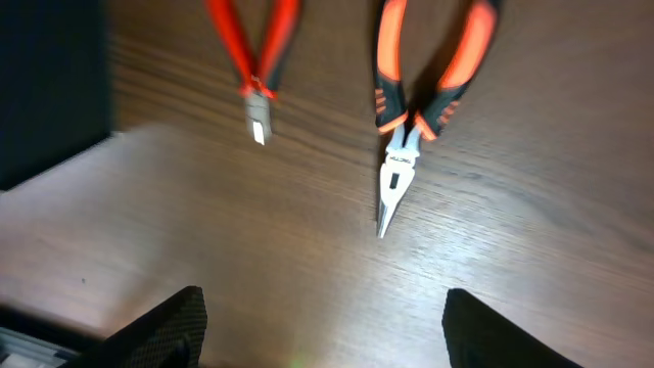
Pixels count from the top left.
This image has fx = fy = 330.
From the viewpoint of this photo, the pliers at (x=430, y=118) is 17.1 centimeters away.
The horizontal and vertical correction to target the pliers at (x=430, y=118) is 5.4 centimeters right and 3.1 centimeters up.
